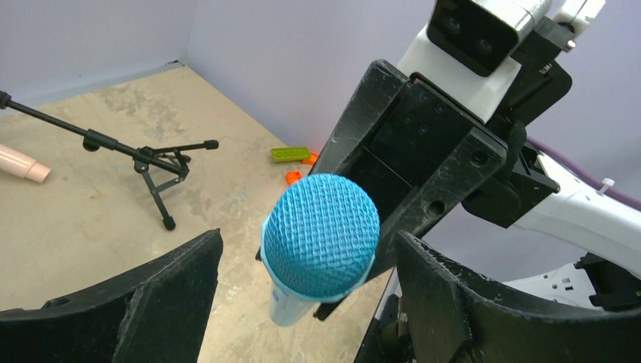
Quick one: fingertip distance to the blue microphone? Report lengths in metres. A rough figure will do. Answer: 0.04
